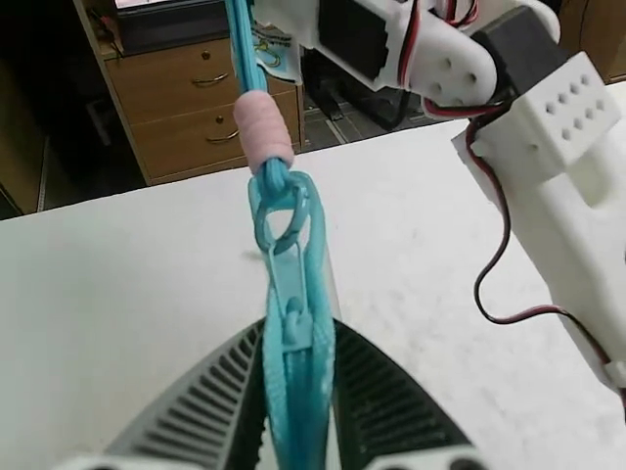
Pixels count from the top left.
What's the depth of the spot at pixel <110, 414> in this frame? 369 mm
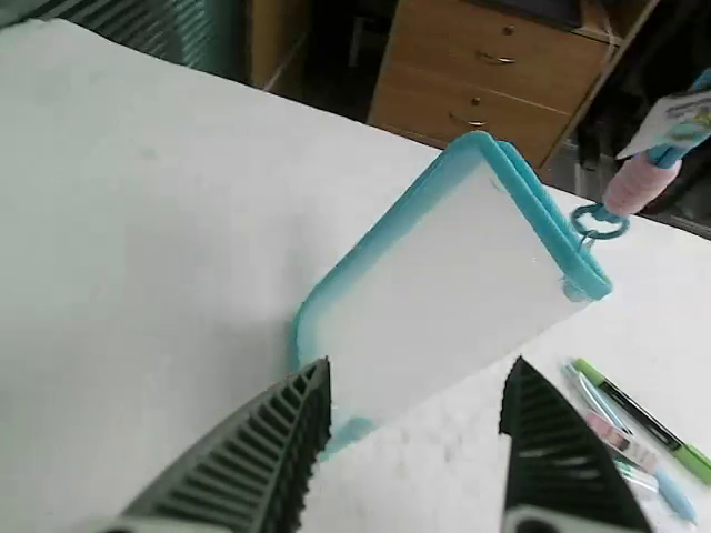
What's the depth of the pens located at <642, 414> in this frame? 400 mm
